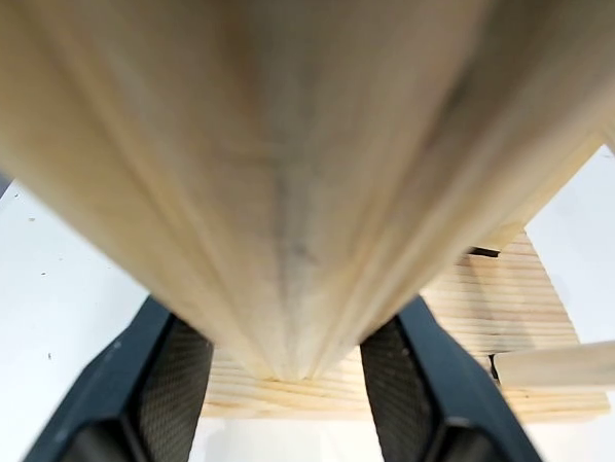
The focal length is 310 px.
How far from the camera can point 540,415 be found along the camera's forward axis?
156mm

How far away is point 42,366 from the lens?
0.531 ft

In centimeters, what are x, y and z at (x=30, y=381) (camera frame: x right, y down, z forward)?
(-14.8, 8.0, 15.7)

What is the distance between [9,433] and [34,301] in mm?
73

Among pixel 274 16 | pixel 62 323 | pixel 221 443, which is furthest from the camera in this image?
pixel 62 323

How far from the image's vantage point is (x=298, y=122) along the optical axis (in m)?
0.045

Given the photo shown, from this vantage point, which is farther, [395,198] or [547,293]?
[547,293]

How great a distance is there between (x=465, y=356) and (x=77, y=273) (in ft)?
0.733

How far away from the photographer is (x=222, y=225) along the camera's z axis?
0.050 meters

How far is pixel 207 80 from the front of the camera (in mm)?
40

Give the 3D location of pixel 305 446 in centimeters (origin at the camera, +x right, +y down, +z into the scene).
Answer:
(-0.1, 10.2, 14.1)

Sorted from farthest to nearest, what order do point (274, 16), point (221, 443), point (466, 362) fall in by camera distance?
point (221, 443) → point (466, 362) → point (274, 16)

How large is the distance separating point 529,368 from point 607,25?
0.528 feet

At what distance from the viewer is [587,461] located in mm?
152

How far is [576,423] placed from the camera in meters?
0.163

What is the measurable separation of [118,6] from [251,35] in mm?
17

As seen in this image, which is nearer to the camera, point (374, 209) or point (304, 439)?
point (374, 209)

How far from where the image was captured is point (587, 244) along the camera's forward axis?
241 millimetres

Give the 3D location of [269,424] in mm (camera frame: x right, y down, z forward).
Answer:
(-18, 93, 144)

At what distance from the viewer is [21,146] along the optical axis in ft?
0.157

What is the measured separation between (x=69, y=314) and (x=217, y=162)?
0.642 ft

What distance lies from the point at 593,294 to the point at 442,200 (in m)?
0.253

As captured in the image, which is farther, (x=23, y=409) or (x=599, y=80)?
(x=23, y=409)
